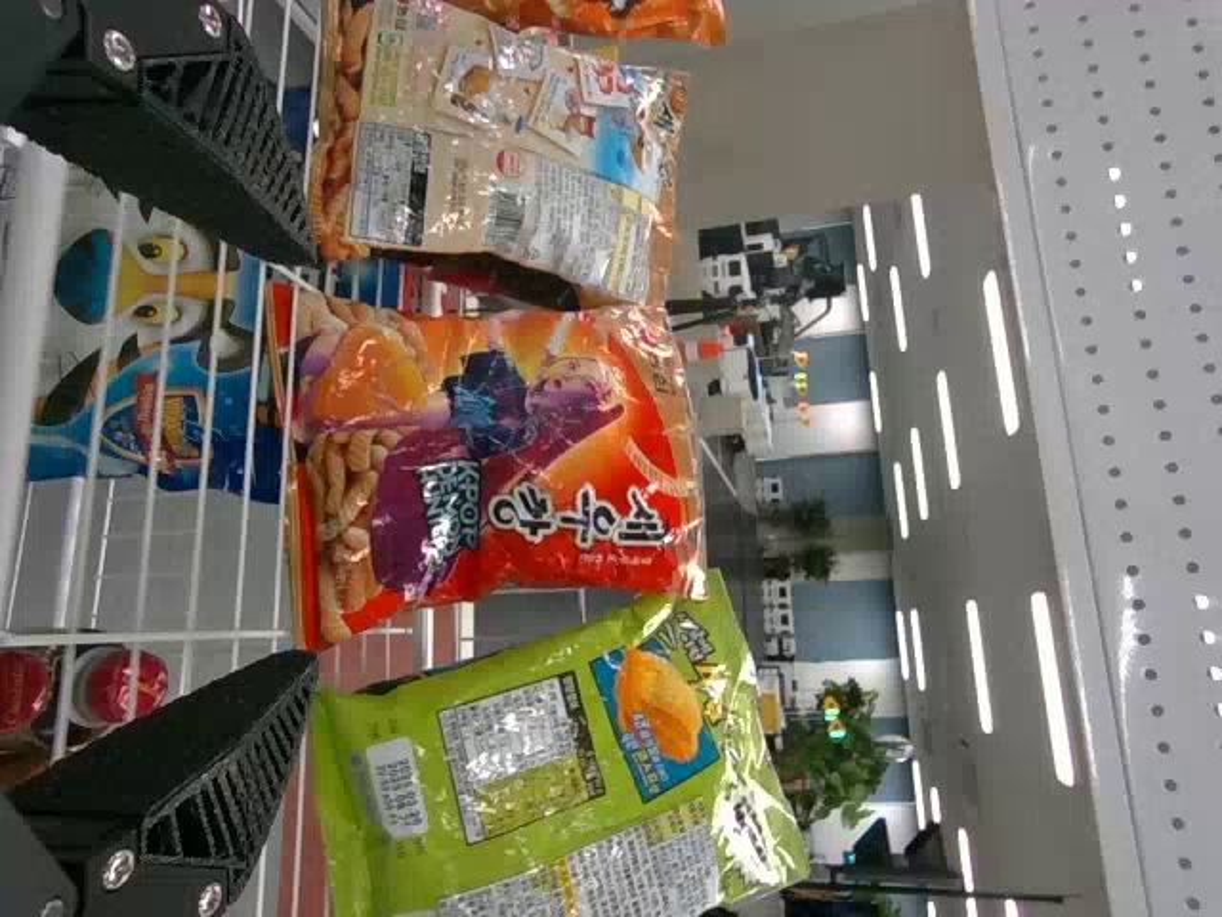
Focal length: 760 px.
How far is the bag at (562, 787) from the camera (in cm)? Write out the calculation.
Real span: about 22.0 cm
Endpoints: (328, 858), (758, 728)
Apparent span = sqrt((758 - 328)^2 + (858 - 728)^2) = 449 px
Depth = focal length * real span / apparent span = 760 * 22.0 / 449 = 37.2 cm
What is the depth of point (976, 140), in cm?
190.2
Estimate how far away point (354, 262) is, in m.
0.441
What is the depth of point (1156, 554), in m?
0.341
